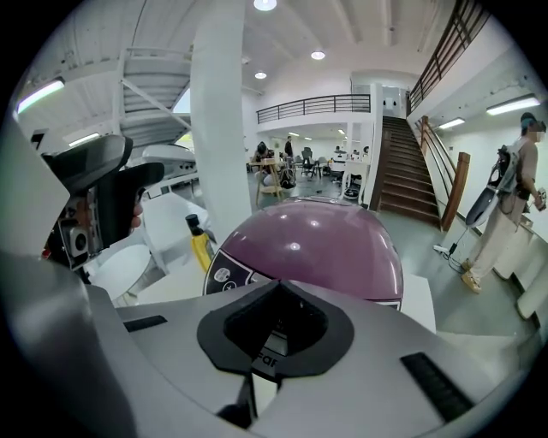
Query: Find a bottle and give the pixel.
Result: (x=199, y=244)
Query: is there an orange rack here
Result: No.
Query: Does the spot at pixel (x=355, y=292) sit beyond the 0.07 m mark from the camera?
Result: Yes.
